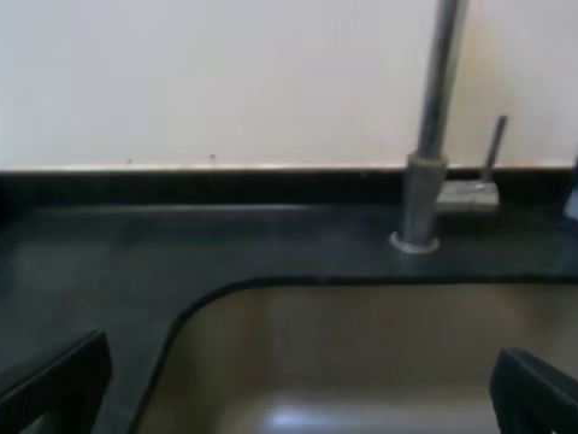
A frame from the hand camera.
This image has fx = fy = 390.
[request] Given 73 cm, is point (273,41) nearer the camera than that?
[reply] yes
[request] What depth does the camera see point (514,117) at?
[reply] It's 52.2 cm away.
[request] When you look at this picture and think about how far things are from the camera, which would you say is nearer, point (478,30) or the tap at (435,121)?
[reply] The tap at (435,121) sits closer.
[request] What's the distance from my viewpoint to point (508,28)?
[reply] Depth: 47.2 cm.
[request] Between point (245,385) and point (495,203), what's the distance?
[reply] 32.7 cm
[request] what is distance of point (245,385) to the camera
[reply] Its depth is about 36.8 cm.
